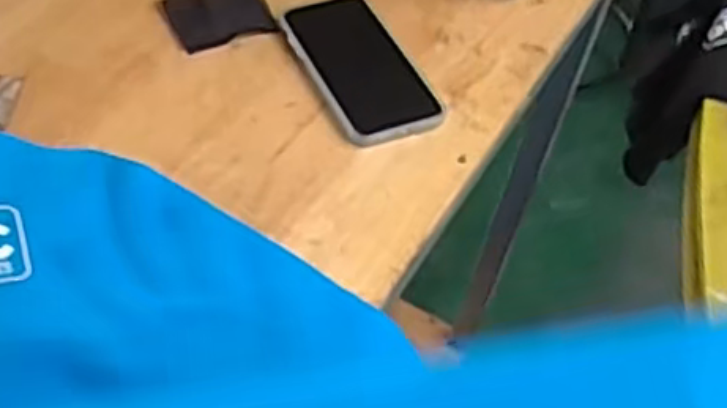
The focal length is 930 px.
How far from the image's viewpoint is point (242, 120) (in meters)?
0.644

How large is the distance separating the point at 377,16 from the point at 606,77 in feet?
4.352

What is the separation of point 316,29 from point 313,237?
0.622 ft

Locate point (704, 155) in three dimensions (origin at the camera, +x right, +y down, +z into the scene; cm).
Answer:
(28.7, -4.1, 85.1)

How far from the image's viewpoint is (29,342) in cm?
44.9

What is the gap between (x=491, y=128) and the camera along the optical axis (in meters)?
0.666

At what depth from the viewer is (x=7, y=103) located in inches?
24.56

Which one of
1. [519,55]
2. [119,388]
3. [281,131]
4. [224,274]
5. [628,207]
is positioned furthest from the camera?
[628,207]

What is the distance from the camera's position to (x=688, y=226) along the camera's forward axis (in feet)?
2.699

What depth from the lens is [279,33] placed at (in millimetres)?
697

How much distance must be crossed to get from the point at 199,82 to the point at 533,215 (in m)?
1.165

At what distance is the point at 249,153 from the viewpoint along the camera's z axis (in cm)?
62.6

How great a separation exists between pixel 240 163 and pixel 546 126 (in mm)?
519

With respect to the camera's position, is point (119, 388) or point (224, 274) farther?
point (224, 274)

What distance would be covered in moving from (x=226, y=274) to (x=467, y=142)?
23.2 cm

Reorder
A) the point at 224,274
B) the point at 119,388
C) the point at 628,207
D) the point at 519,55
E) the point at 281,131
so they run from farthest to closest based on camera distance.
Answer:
the point at 628,207, the point at 519,55, the point at 281,131, the point at 224,274, the point at 119,388

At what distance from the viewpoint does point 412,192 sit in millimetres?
618

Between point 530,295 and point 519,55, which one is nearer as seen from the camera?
point 519,55

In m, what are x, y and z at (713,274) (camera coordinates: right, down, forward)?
(0.267, 0.056, 0.768)

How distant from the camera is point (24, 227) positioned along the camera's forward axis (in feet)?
1.577

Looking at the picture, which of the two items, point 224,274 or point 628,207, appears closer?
point 224,274

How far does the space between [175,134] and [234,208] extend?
7.4 centimetres

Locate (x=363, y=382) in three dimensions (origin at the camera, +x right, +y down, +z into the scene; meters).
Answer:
(-0.001, 0.086, 0.451)
